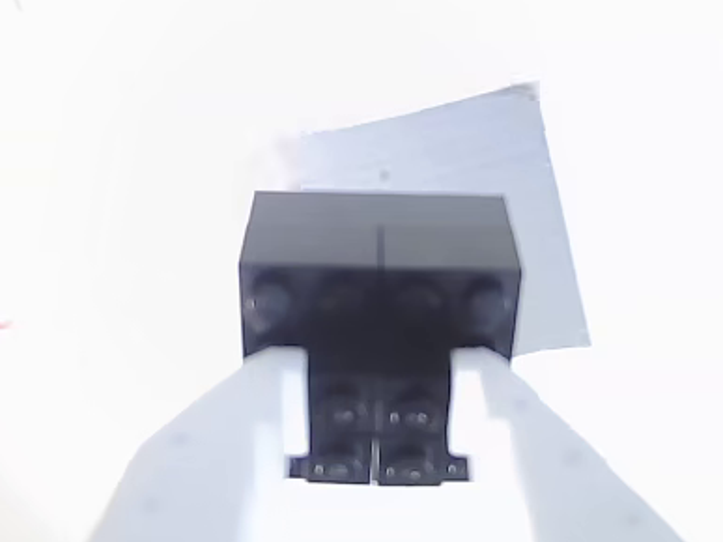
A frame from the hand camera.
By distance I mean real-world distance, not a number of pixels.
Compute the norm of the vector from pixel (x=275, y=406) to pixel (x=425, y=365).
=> 24 mm
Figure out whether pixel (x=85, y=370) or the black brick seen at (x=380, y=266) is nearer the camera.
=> the black brick seen at (x=380, y=266)
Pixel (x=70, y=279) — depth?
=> 224 mm
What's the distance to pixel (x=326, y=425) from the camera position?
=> 125 mm
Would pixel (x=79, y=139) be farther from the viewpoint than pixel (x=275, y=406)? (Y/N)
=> Y
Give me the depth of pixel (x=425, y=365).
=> 124 mm
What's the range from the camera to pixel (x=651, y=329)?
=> 202 mm
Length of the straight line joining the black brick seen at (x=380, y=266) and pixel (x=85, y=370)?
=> 139 mm
